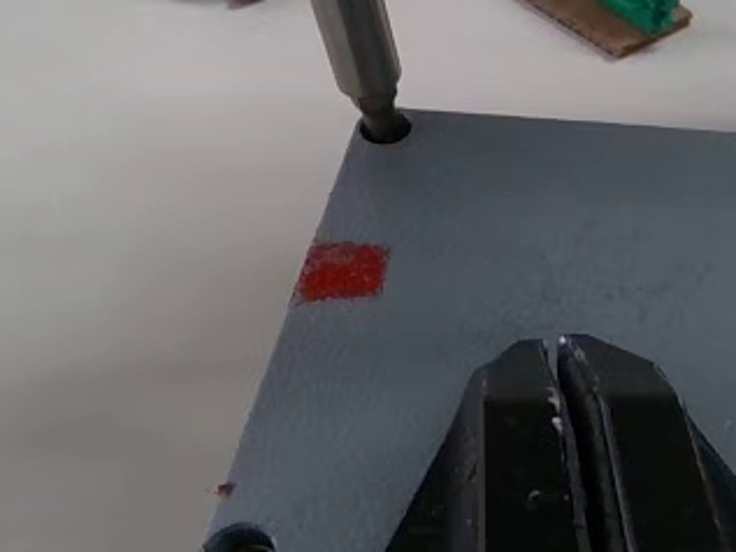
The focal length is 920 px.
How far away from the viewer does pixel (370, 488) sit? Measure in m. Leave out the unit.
0.096
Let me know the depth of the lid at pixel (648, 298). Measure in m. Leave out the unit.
0.107
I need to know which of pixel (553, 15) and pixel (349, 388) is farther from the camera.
pixel (553, 15)
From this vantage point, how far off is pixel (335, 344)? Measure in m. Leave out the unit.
0.110
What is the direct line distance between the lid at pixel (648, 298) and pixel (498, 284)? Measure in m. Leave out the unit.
0.019
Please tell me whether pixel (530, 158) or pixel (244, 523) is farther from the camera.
pixel (530, 158)
